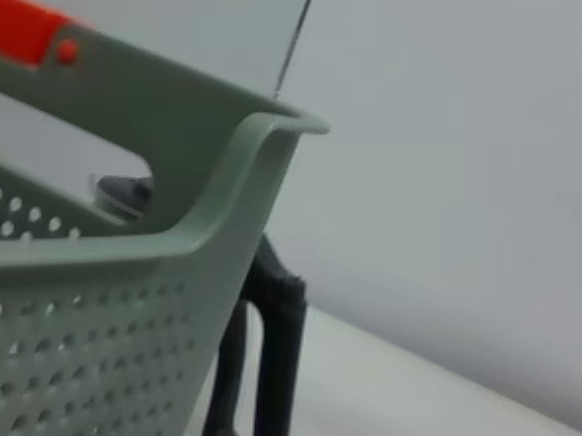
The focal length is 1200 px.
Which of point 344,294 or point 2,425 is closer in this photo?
point 2,425

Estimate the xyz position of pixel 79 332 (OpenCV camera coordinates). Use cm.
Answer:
(-5.2, 2.8, 29.3)

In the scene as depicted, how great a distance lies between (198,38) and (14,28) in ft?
1.24

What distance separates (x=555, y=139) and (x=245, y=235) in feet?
2.01

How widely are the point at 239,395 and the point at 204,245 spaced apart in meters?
0.28

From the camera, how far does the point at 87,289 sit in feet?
0.94

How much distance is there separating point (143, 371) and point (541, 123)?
64.8 cm

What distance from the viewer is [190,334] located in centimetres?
35.6

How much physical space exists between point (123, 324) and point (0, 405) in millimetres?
47

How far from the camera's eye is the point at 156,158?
424 millimetres

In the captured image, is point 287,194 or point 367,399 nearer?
point 367,399

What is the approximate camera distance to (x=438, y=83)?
0.96m

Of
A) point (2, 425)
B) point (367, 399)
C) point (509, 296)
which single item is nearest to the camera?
point (2, 425)

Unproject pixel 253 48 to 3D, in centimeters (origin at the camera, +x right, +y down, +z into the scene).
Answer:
(-2.8, -12.8, 90.5)

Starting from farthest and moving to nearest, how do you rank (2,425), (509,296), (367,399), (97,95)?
1. (509,296)
2. (367,399)
3. (97,95)
4. (2,425)

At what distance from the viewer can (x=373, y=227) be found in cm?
98.1

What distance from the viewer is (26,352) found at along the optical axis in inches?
10.83

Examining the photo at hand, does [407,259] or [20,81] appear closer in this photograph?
[20,81]

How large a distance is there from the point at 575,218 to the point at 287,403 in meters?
0.44

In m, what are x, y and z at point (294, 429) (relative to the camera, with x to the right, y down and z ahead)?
(0.002, 0.119, 0.687)

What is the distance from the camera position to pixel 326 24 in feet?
3.24

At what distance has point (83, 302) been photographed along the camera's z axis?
0.29m

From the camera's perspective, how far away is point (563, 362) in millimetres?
932
